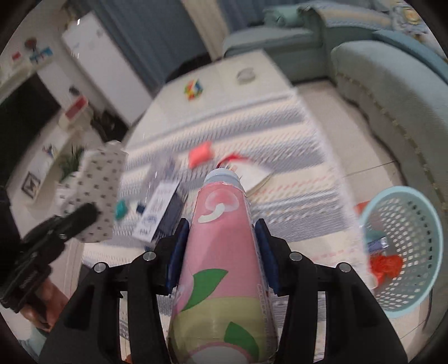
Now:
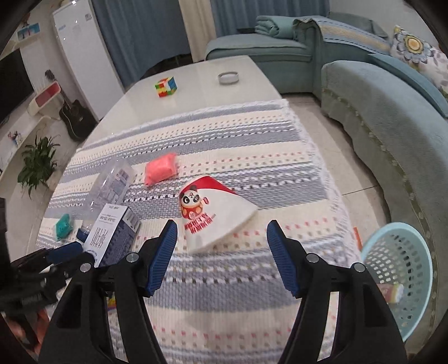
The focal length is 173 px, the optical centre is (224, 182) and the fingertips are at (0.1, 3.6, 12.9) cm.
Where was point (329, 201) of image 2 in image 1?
[328, 164]
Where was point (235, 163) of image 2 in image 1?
[256, 143]
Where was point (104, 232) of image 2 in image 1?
[162, 201]
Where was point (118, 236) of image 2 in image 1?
[173, 203]
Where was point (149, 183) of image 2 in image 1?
[192, 165]
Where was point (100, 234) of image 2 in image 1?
[159, 203]
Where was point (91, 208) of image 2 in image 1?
[149, 187]
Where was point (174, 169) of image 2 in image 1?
[210, 153]
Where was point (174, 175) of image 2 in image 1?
[211, 157]
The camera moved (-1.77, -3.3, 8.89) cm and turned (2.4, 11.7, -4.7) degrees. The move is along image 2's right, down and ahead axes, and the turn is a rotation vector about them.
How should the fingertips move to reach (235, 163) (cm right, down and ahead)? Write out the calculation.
Match in image 1: (256, 143)
Lens distortion: too large to triangulate
Estimated depth ≈ 27.2 cm
Right of the camera = (x - centre x) × depth / focal length = (235 - 224) × 27.2 / 173 = 1.7 cm
Down from the camera = (y - centre y) × depth / focal length = (163 - 182) × 27.2 / 173 = -3.0 cm
Offset = (right, down, depth) - fingertips = (1.7, -3.0, 27.2) - (0.1, 3.6, 12.9) = (1.6, -6.6, 14.3) cm
Would closing now pinch that exact spot? no
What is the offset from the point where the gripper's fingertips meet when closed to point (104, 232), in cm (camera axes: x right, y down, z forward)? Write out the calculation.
Match in image 1: (162, 201)
Lens distortion: too large to triangulate
Estimated depth ≈ 17.9 cm
Right of the camera ≈ -15.7 cm
Down from the camera ≈ 6.6 cm
Offset = (right, down, depth) - fingertips = (-15.7, 6.6, 17.9) - (0.1, 3.6, 12.9) = (-15.8, 3.0, 5.0) cm
Would closing now pinch that exact spot? no
